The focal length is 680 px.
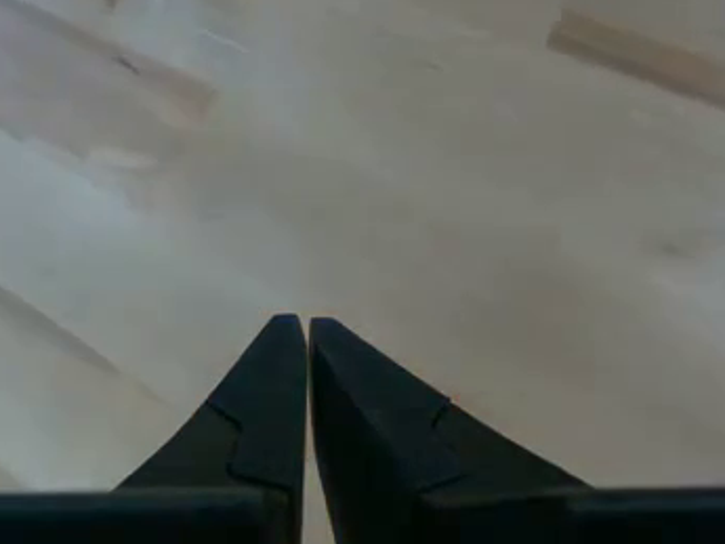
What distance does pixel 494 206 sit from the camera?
18.0 cm

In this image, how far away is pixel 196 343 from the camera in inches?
7.58

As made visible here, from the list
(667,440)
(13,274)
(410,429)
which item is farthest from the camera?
(13,274)

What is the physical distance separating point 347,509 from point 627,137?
12.9 cm

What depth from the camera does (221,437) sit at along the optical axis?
68 millimetres

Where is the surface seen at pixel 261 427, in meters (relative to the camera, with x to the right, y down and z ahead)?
(-0.010, 0.016, 0.070)

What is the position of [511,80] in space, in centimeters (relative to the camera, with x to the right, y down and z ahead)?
(3.8, -5.0, 18.2)

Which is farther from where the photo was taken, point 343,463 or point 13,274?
point 13,274

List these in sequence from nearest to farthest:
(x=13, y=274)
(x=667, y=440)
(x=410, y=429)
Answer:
1. (x=410, y=429)
2. (x=667, y=440)
3. (x=13, y=274)

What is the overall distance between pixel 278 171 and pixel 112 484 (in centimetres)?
10.2

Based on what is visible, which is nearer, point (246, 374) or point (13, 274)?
point (246, 374)

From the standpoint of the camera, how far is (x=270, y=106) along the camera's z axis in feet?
0.638

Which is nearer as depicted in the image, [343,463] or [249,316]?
[343,463]

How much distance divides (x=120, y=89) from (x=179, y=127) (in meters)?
0.026

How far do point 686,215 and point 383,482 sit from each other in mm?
131

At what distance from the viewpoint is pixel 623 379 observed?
0.564 ft

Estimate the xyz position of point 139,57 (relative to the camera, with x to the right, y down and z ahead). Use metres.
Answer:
(-0.070, -0.067, 0.205)

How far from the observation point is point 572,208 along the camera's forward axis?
177mm

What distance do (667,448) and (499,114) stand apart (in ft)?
0.288

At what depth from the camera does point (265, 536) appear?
4.0 cm

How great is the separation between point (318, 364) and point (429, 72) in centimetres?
11.9

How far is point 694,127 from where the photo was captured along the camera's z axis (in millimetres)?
173

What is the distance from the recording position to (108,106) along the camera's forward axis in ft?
0.673
